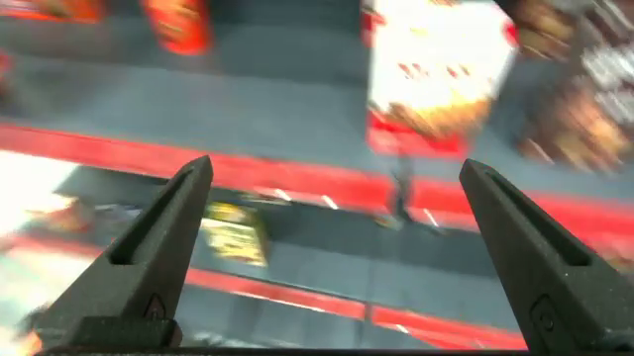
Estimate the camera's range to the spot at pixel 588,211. The spot at pixel 588,211 appears at a camera distance of 316 millimeters.
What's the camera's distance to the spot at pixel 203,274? From where the picture was taken, the spot at pixel 203,274 is about 724 millimeters away.
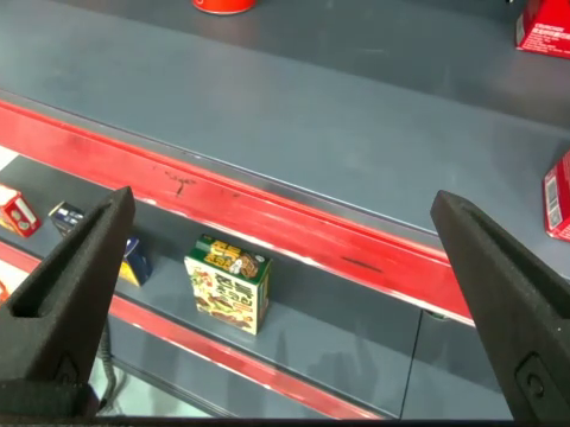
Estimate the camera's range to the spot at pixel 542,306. The spot at pixel 542,306 appears at a camera distance of 84 millimeters.
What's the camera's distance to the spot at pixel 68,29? From where the picture was taken, the spot at pixel 68,29 is about 351 millimeters away.
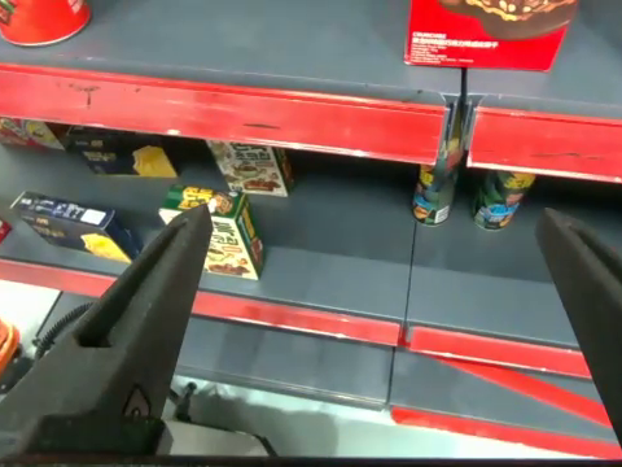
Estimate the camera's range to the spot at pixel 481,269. The spot at pixel 481,269 appears at a camera distance of 667 millimeters.
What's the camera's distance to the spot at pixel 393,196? From where the picture was taken, the spot at pixel 393,196 is about 753 millimeters away.
